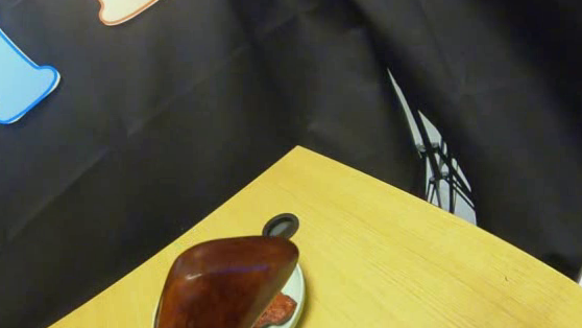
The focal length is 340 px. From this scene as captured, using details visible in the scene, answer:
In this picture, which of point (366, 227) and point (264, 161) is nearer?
point (366, 227)

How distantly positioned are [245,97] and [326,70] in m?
0.179

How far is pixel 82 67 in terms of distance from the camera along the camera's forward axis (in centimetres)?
49.2

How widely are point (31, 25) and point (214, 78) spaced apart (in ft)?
1.215

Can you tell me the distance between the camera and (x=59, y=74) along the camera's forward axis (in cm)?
47.2

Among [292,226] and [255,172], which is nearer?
[292,226]

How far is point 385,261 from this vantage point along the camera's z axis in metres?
0.353

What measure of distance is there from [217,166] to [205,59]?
24.1cm

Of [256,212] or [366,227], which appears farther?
[256,212]

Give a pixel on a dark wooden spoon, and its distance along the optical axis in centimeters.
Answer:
(218, 313), 6.8 centimeters

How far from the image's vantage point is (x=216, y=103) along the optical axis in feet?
2.042

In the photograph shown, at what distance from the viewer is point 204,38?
23.09 inches

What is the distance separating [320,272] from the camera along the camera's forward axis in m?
0.374

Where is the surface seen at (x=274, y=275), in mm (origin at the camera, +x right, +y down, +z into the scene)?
(-3, 28, 73)

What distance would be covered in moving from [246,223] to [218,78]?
31.6cm

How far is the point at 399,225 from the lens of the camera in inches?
15.22

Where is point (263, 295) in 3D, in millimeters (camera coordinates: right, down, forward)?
(-5, 34, 72)

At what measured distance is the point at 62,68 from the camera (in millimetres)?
472
